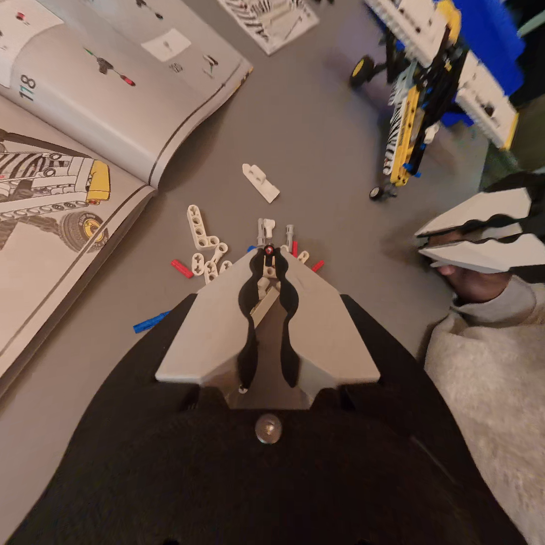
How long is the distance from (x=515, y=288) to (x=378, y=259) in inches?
6.73

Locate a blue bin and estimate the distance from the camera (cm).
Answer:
(495, 44), 33.1 cm

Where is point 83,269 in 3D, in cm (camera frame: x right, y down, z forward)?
(-9.4, -0.2, 11.4)

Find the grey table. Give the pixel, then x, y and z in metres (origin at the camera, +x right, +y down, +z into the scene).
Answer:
(309, 132), at (0.040, -0.150, 0.246)

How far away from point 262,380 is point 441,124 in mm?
546

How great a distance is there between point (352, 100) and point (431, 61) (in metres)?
0.095

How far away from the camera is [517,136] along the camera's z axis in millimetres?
3168

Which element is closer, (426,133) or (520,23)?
(426,133)

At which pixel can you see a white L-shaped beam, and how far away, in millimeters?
(201,228), 157 millimeters

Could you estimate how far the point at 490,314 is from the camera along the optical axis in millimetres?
287

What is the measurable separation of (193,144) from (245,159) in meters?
0.044

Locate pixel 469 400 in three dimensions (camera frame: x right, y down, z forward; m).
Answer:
(0.169, 0.110, 0.197)

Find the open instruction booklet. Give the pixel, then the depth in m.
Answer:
(97, 97), 0.126 m

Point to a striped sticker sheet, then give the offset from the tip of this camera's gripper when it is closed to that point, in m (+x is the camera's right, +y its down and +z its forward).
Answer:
(271,23), offset (-0.001, -0.264, 0.103)

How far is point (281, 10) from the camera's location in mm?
269

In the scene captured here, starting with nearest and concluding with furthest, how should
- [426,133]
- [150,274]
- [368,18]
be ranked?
[150,274], [426,133], [368,18]

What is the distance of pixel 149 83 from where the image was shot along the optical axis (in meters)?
0.144

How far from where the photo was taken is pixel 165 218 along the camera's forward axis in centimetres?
15.5

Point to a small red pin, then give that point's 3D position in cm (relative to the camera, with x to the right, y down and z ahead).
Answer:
[268, 250], at (-0.2, -1.3, 13.9)

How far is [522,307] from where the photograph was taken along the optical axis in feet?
0.901

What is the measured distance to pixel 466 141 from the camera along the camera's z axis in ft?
1.536

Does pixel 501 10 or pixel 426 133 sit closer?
pixel 426 133

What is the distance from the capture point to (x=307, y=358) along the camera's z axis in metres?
0.069
